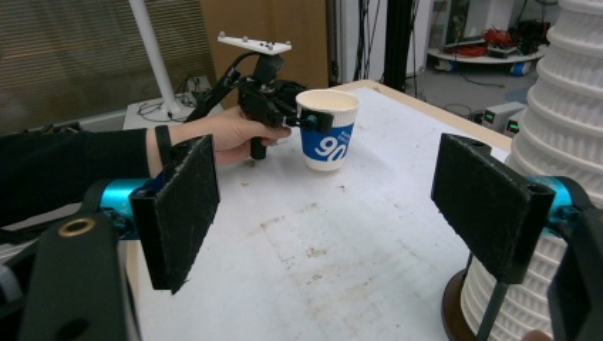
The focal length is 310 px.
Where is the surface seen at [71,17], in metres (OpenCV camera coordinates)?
(-1.393, -0.925, 1.862)

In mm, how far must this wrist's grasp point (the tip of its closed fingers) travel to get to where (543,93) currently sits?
120

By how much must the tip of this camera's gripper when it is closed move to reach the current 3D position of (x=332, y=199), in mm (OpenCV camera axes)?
(30, 31, 282)

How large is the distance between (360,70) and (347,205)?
44.96 inches

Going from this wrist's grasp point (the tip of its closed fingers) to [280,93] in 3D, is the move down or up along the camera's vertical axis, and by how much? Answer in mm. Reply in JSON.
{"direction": "up", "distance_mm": 109}

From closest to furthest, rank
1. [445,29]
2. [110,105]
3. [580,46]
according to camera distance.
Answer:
[580,46], [110,105], [445,29]

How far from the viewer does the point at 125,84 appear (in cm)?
217.2

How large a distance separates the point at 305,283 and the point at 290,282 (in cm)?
1.4

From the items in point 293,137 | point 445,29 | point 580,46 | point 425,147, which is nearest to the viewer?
point 580,46

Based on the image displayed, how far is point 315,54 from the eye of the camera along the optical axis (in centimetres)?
200.8

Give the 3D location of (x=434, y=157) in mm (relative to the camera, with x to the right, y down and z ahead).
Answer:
(196, -19, 455)

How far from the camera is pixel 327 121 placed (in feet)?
1.212

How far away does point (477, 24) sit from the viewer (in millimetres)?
2934

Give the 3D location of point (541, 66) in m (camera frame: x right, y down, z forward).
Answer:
(0.115, -0.050, 0.147)

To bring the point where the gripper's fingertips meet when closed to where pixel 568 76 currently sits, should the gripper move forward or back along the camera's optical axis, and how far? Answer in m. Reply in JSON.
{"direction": "forward", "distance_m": 0.020}

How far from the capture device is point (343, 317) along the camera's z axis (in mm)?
263

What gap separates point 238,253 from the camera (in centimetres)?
33.3

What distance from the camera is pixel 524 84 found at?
244.7 centimetres

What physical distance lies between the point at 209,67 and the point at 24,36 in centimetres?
107.0

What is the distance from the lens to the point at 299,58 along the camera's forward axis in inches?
78.08

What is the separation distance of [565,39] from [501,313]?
162 millimetres

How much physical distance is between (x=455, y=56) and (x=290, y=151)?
111.15 inches

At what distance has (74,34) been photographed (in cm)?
190.2

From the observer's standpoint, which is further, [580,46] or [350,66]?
[350,66]

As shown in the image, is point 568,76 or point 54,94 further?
point 54,94

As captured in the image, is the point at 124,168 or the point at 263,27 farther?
the point at 263,27

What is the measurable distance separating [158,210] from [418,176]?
15.62 inches
